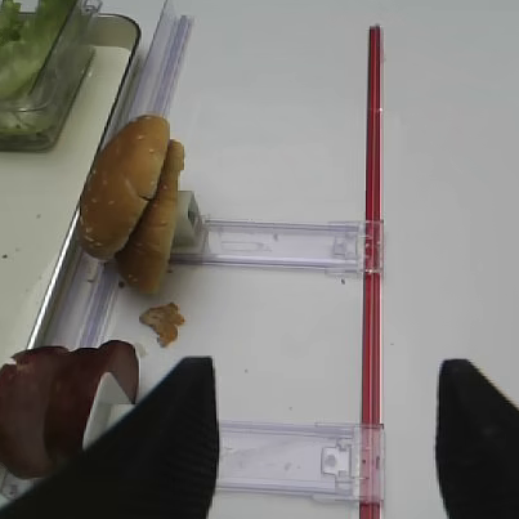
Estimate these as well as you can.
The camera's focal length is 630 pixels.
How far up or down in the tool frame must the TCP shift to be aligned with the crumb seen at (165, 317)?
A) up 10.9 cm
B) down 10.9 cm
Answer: B
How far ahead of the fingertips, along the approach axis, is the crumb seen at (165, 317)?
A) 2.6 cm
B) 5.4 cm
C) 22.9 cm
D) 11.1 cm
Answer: C
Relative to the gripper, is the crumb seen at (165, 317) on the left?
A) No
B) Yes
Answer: B
